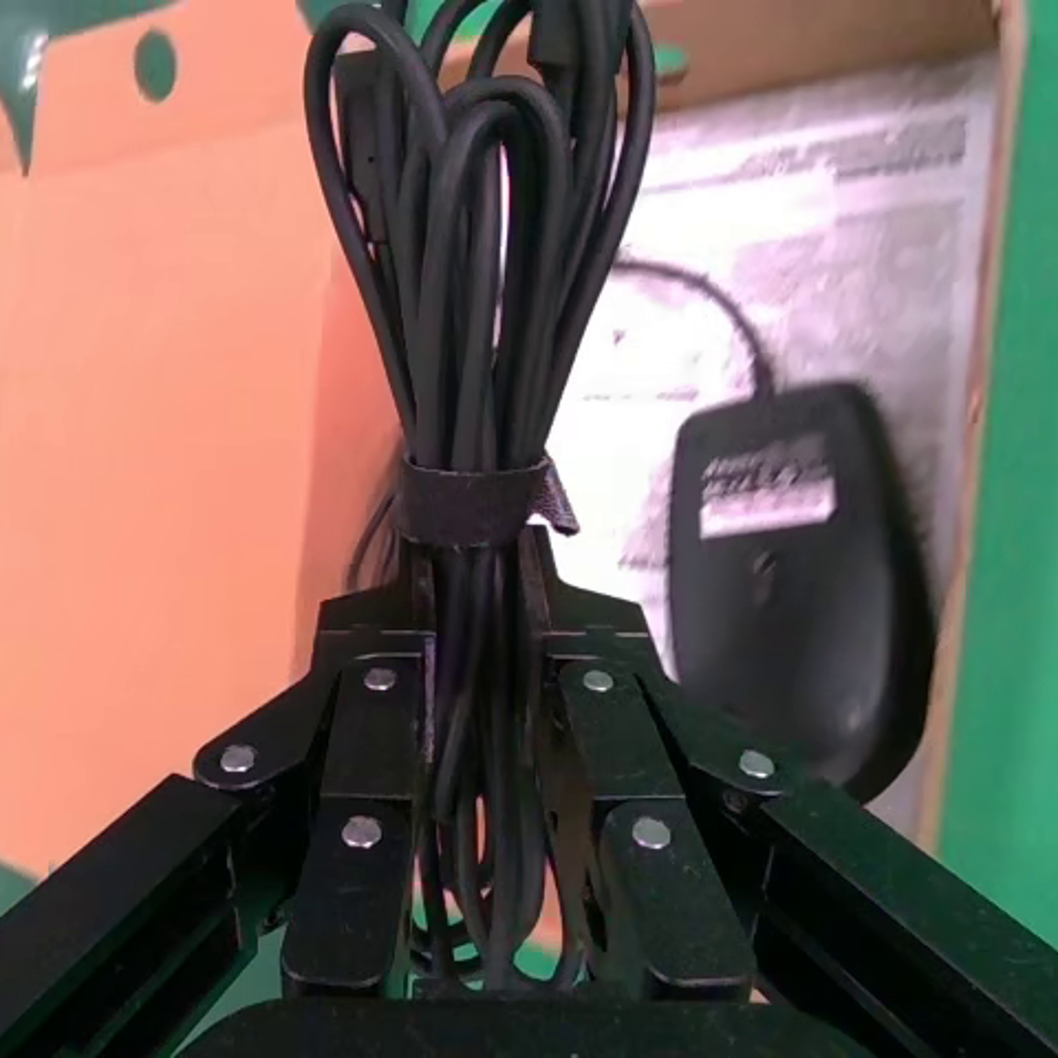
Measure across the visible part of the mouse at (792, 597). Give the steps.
True size ≈ 6.2 cm
Endpoints: (670, 613), (926, 581)
Apparent size = √((926 − 670)² + (613 − 581)²) = 258 px
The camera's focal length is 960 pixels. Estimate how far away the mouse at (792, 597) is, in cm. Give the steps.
Distance from the camera = focal length × true size / apparent size = 960 × 6.2 / 258 = 23.1 cm
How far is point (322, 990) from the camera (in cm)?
7.9
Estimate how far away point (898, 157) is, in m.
0.239
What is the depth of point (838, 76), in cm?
24.7
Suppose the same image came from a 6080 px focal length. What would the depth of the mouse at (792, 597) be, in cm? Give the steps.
Distance from the camera = focal length × true size / apparent size = 6080 × 6.2 / 258 = 146.1 cm
